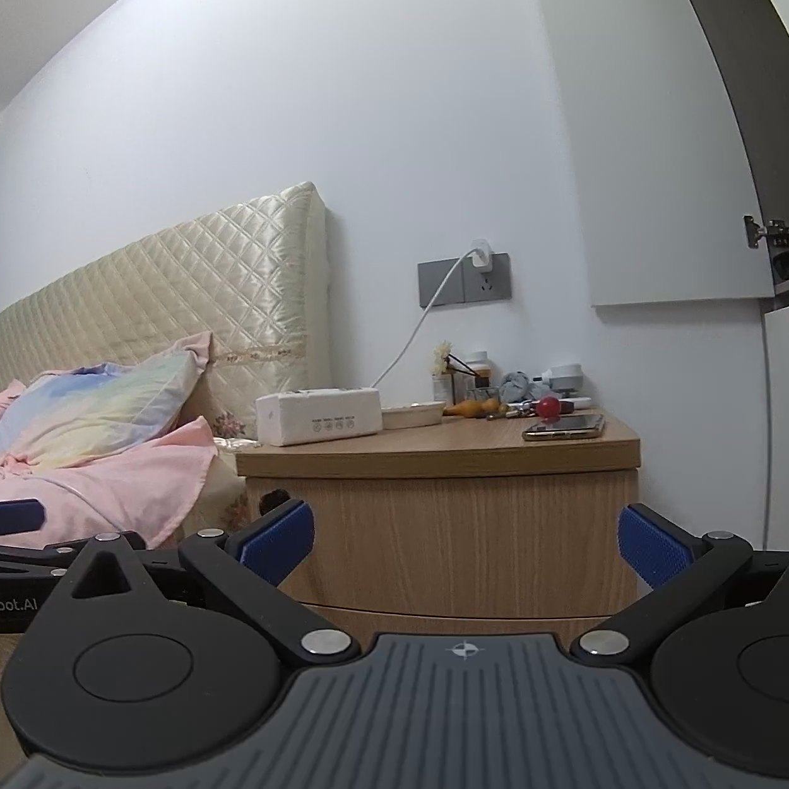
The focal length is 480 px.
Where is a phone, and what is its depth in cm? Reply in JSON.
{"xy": [587, 426], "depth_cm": 42.5}
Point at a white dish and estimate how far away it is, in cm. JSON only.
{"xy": [418, 415], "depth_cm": 65.7}
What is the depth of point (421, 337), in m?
0.893
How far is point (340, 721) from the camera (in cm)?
4.1
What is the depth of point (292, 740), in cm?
3.7
